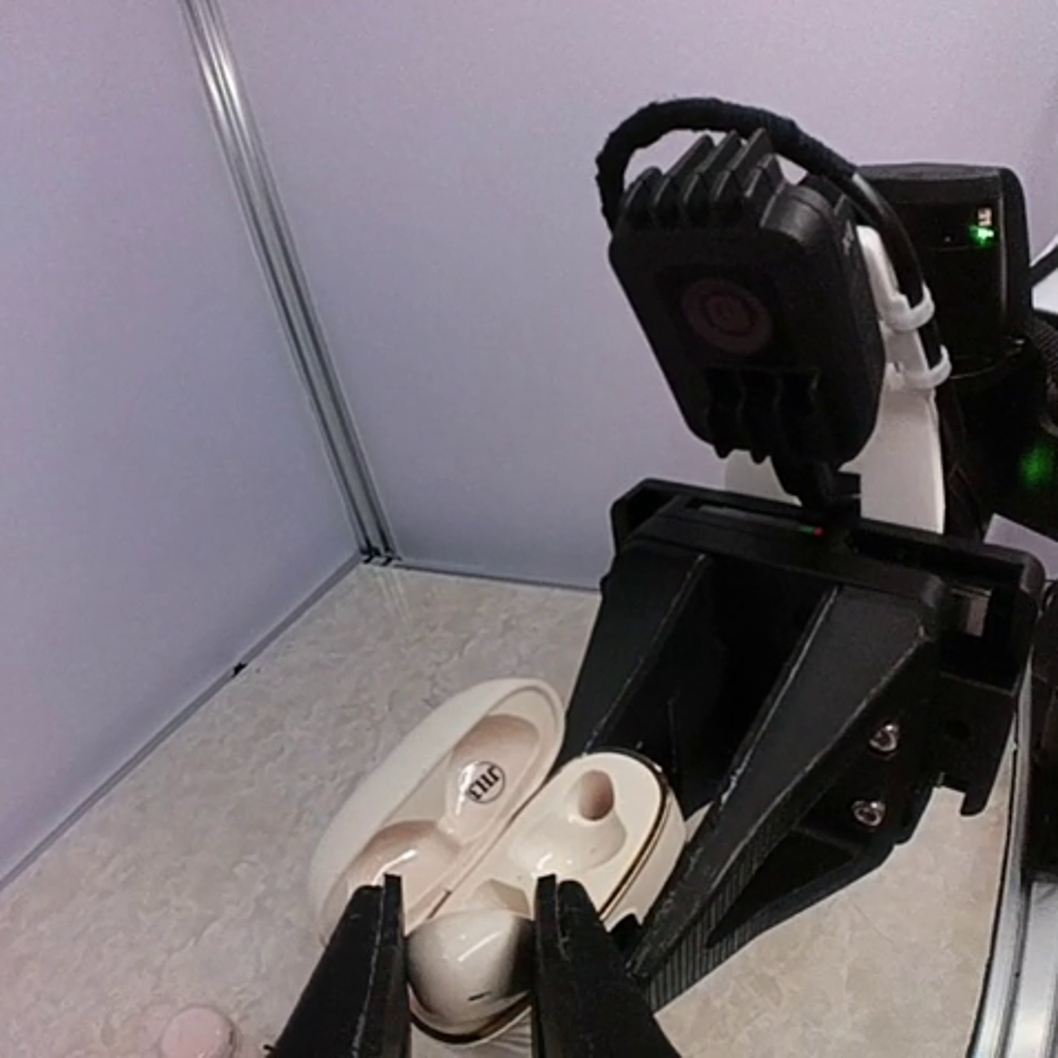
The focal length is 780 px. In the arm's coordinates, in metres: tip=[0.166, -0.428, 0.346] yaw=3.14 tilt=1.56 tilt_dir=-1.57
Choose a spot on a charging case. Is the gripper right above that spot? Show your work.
Charging case: at (465, 815)
Spot straight below the gripper: (465, 914)
Error right in the image ≈ 0.000 m
Error up in the image ≈ 0.021 m
Image right, in the arm's axes = (cos(yaw), sin(yaw)) = (cos(3.14), sin(3.14)) = (-1.000, 0.002)
Image up, in the arm's axes = (-sin(yaw), cos(yaw)) = (-0.002, -1.000)
Move = error right × image right + error up × image up = 0.000 × (-1.000, 0.002) + 0.021 × (-0.002, -1.000) = (0.000, -0.021) m
New position = tip + move = (0.166, -0.428) + (0.000, -0.021) = (0.166, -0.449) m
Distance to move = √(0.000² + (-0.021)²) = 0.021 m
Lined up (within 0.02 m)? 0.021 ≥ 0.02, so no
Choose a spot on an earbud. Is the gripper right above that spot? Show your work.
Earbud: at (470, 957)
Spot straight below the gripper: (465, 914)
Error right in the image ≈ 0.000 m
Error up in the image ≈ -0.007 m
Image right, in the arm's axes = (cos(yaw), sin(yaw)) = (cos(3.14), sin(3.14)) = (-1.000, 0.002)
Image up, in the arm's axes = (-sin(yaw), cos(yaw)) = (-0.002, -1.000)
Move = error right × image right + error up × image up = 0.000 × (-1.000, 0.002) + (-0.007) × (-0.002, -1.000) = (0.000, 0.007) m
New position = tip + move = (0.166, -0.428) + (0.000, 0.007) = (0.166, -0.421) m
Distance to move = √(0.000² + 0.007²) = 0.007 m
Lined up (within 0.02 m)? 0.007 < 0.02, so yes
